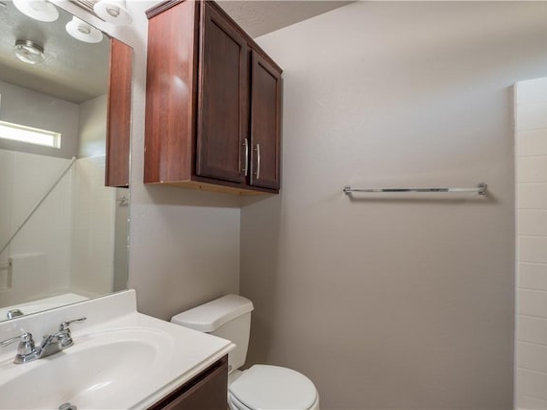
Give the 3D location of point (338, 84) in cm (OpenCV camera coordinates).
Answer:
(39, -72, 162)

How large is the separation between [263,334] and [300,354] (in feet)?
0.89

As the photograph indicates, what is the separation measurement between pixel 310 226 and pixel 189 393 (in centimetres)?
110

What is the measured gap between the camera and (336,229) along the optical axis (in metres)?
1.60

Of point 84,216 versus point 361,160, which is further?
point 361,160

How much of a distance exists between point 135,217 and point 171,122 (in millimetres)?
459

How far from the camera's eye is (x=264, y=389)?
50.2 inches

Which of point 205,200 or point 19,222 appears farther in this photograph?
point 205,200

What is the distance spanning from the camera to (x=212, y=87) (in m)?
1.18

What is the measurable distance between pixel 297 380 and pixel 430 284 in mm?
826

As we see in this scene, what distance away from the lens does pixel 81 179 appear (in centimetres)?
107

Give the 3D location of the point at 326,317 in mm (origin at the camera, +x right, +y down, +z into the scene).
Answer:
(317, 677, 1621)

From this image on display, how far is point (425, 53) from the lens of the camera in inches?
56.1

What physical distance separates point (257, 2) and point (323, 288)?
1741 millimetres

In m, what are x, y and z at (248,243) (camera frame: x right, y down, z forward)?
(-0.18, 0.27, 1.89)

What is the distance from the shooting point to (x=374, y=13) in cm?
155

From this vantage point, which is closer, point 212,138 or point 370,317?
point 212,138

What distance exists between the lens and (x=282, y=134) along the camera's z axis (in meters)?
1.78

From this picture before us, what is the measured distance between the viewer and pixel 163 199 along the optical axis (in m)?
1.35

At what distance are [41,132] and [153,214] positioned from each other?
52 centimetres

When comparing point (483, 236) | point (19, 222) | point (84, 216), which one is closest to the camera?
point (19, 222)

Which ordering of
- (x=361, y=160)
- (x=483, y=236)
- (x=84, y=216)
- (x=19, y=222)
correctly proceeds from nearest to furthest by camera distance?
(x=19, y=222), (x=84, y=216), (x=483, y=236), (x=361, y=160)

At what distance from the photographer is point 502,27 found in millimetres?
1281
